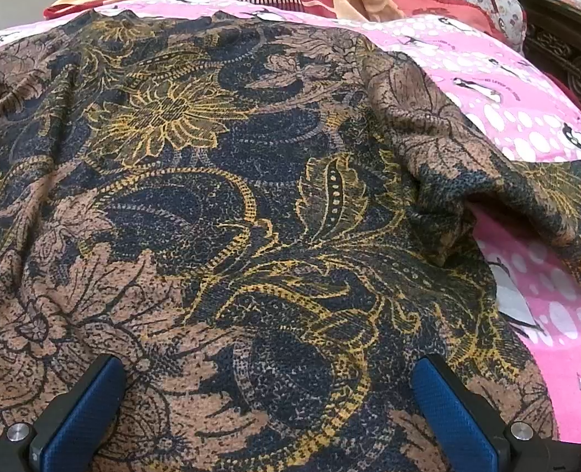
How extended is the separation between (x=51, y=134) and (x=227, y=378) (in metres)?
0.183

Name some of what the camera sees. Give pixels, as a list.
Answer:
- pink penguin bed sheet (580,328)

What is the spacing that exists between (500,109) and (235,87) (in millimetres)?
217

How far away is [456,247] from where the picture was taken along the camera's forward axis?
145 millimetres

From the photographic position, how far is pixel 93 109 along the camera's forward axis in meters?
0.190

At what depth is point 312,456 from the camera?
8.3 centimetres

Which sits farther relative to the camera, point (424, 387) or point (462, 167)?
point (462, 167)

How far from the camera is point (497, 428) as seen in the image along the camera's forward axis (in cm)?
6.3

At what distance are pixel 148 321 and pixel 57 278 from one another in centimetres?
4.8

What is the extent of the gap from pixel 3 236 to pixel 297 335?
5.72 inches

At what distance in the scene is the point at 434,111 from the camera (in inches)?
6.01

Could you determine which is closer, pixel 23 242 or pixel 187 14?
pixel 23 242

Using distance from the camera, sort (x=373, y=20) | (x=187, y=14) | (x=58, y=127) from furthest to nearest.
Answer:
(x=373, y=20), (x=187, y=14), (x=58, y=127)

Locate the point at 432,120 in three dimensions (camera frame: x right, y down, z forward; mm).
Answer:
(65, -53, 140)

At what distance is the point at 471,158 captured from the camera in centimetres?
11.5

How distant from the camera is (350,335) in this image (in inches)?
4.38

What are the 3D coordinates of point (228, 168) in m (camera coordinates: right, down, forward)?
(-0.031, -0.034, 0.166)

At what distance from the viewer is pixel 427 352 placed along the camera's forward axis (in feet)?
0.351
